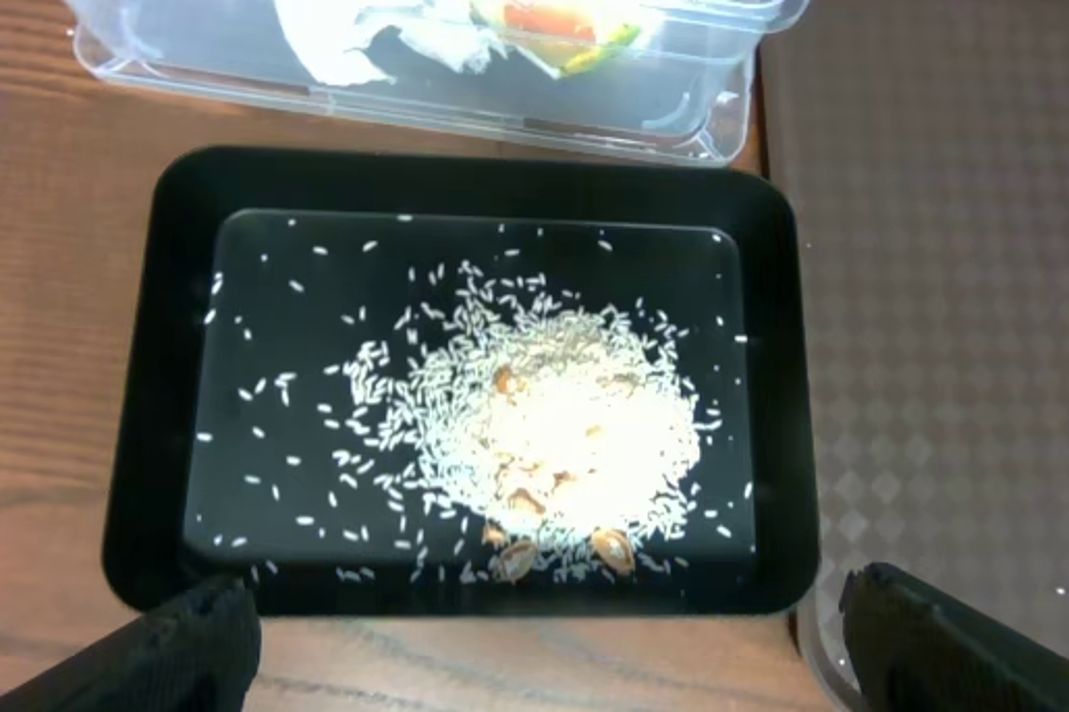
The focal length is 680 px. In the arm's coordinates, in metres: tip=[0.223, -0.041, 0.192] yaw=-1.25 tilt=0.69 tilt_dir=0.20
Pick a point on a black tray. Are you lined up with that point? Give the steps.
Black tray: at (252, 206)
Where the gripper would land if lowered vertically: (494, 551)
Offset right in the image ≈ -0.116 m
Offset up in the image ≈ 0.153 m
Image right, in the arm's axes = (cos(yaw), sin(yaw)) = (cos(-1.25), sin(-1.25)) = (0.315, -0.949)
Image up, in the arm's axes = (-sin(yaw), cos(yaw)) = (0.949, 0.315)
Move = offset right × image right + offset up × image up = -0.116 × (0.315, -0.949) + 0.153 × (0.949, 0.315) = (0.109, 0.158) m
New position = tip + move = (0.223, -0.041) + (0.109, 0.158) = (0.332, 0.117) m
Distance to move = √(0.109² + 0.158²) = 0.192 m
Lined up (within 0.02 m)? 0.192 ≥ 0.02, so no
